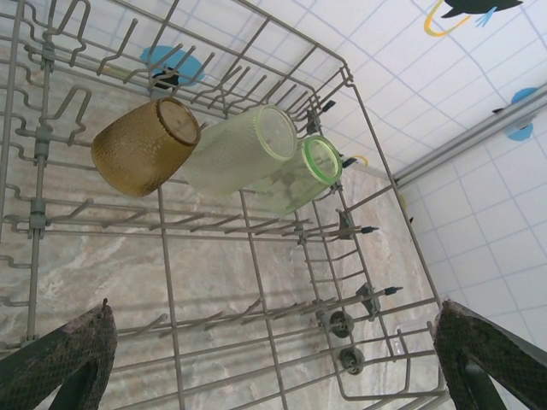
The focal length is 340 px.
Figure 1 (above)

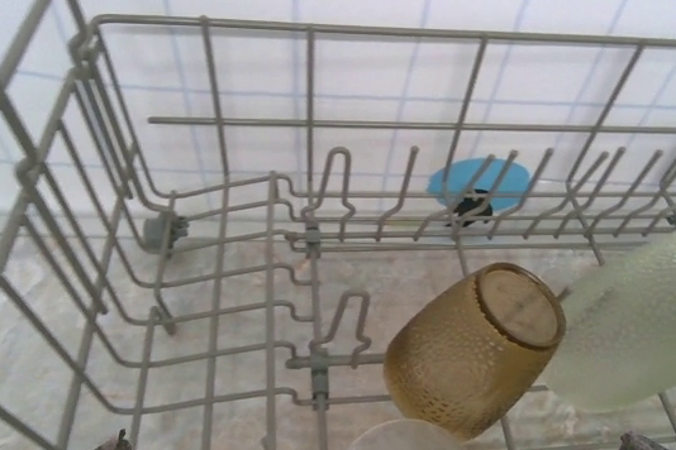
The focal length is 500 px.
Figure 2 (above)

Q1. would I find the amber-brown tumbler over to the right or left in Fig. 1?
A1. left

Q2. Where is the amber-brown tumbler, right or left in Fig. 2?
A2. right

